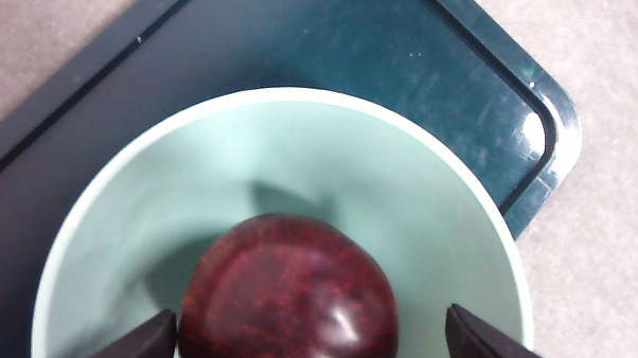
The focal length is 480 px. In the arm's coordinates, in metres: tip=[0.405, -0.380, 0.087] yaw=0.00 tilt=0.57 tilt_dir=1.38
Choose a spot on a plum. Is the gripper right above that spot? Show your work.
Plum: at (311, 314)
Spot straight below the gripper: (317, 320)
Error right in the picture ≈ -0.003 m
Error up in the picture ≈ 0.002 m
Picture right, in the arm's axes = (cos(yaw), sin(yaw)) = (cos(0.00), sin(0.00)) = (1.000, 0.000)
Picture up, in the arm's axes = (-sin(yaw), cos(yaw)) = (0.000, 1.000)
Move = error right × picture right + error up × picture up = -0.003 × (1.000, 0.000) + 0.002 × (0.000, 1.000) = (-0.003, 0.002) m
New position = tip + move = (0.405, -0.380) + (-0.003, 0.002) = (0.402, -0.378) m
Length of the move = √((-0.003)² + 0.002²) = 0.004 m
Lined up (within 0.02 m)? 0.004 < 0.02, so yes
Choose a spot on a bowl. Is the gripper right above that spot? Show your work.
Bowl: at (443, 194)
Spot straight below the gripper: (317, 320)
Error right in the picture ≈ 0.036 m
Error up in the picture ≈ 0.035 m
Picture right, in the arm's axes = (cos(yaw), sin(yaw)) = (cos(0.00), sin(0.00)) = (1.000, 0.000)
Picture up, in the arm's axes = (-sin(yaw), cos(yaw)) = (0.000, 1.000)
Move = error right × picture right + error up × picture up = 0.036 × (1.000, 0.000) + 0.035 × (0.000, 1.000) = (0.036, 0.035) m
New position = tip + move = (0.405, -0.380) + (0.036, 0.035) = (0.441, -0.345) m
Length of the move = √(0.036² + 0.035²) = 0.050 m
Lined up (within 0.02 m)? 0.050 ≥ 0.02, so no
